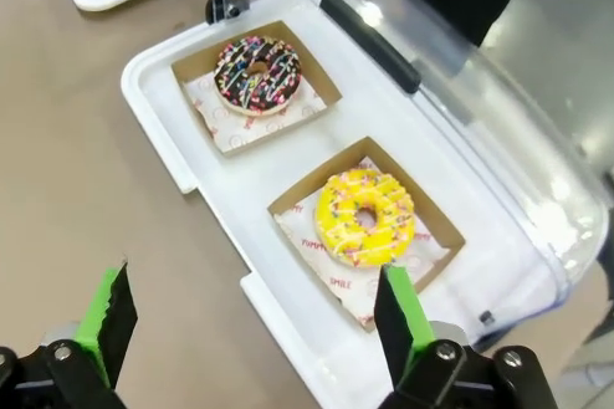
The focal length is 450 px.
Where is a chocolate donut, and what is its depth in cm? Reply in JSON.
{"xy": [257, 71], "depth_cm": 48.9}
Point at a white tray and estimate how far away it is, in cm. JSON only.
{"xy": [339, 361], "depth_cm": 35.9}
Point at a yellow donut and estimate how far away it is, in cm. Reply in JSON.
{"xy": [353, 192], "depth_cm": 40.1}
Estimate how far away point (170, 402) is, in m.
0.35
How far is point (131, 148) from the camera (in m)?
0.47
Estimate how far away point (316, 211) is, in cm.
40.6
